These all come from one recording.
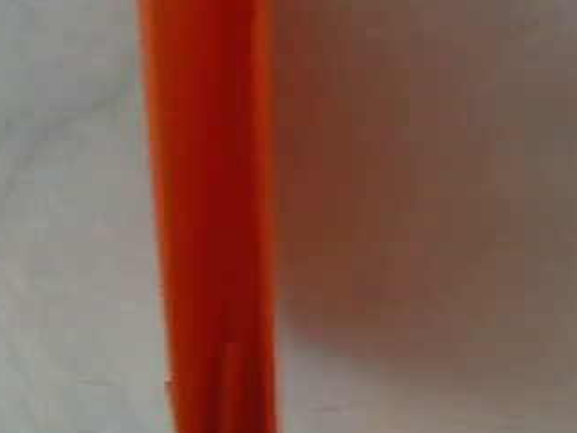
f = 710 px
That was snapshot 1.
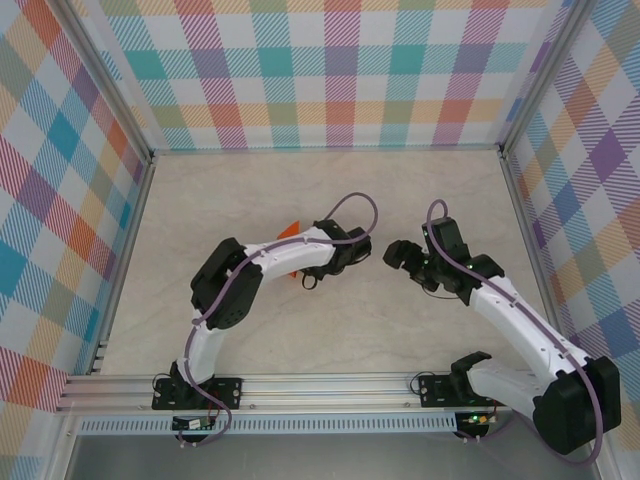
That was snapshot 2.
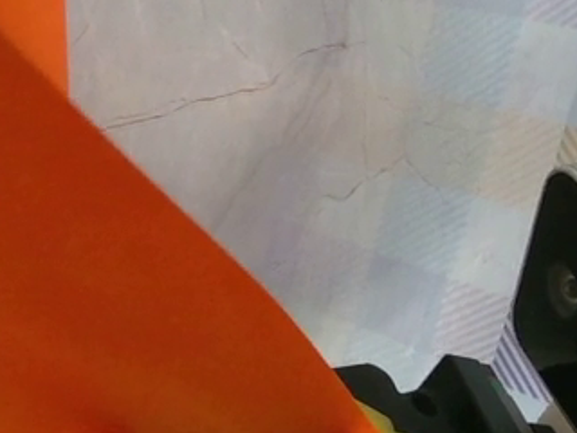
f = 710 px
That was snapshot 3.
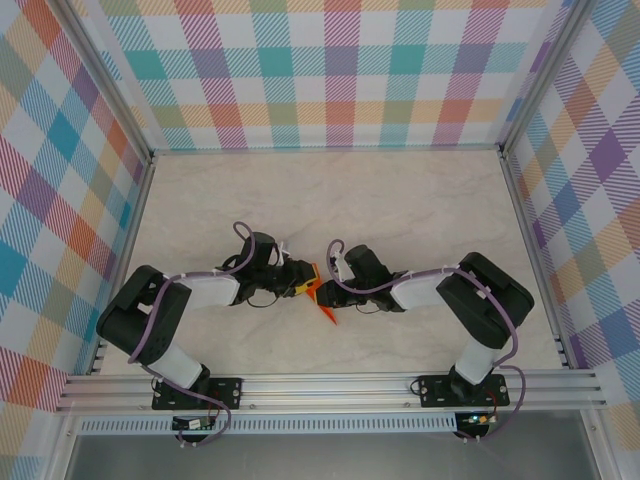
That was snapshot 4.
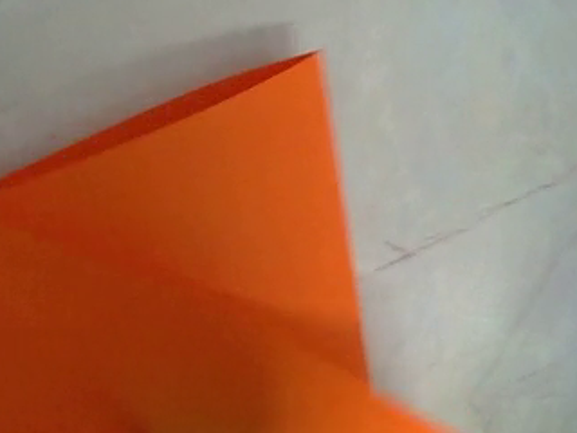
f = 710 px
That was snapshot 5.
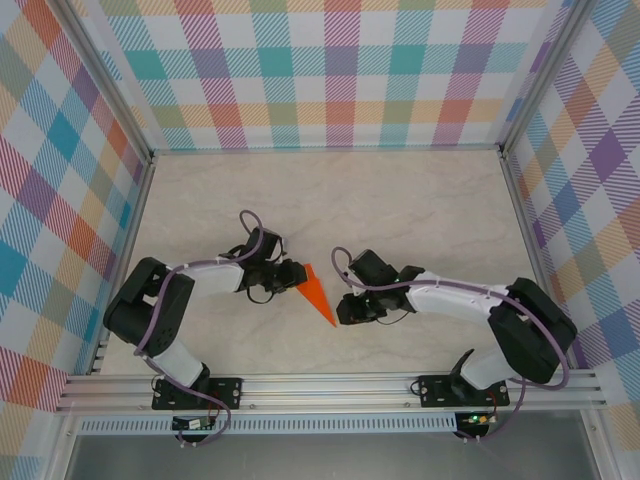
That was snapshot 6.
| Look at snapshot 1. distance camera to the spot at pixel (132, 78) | 7.7 inches |
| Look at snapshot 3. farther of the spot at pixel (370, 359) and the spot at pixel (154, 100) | the spot at pixel (370, 359) |
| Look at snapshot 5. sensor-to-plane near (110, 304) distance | 3.1 inches |
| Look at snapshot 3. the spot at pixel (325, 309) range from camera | 9.6 inches |
